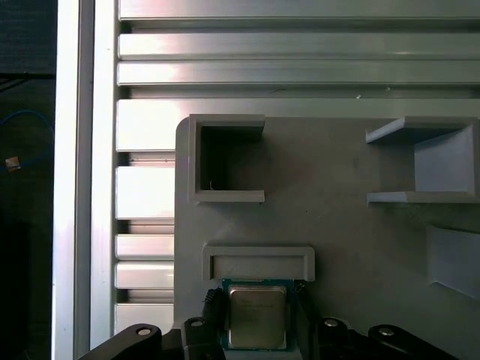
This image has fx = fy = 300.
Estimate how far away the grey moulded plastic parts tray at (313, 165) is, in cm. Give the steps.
Actual size ~ 14.1 cm
Opposite edges: (174, 235), (426, 239)
Size in pixels = sqrt((426 - 174)**2 + (239 - 235)**2) = 252 px
Distance = focal length * actual size / size in pixels = 300 * 14.1 / 252 = 16.8 cm
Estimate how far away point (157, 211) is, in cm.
17.3
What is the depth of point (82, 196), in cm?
17.4
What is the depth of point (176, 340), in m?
0.104
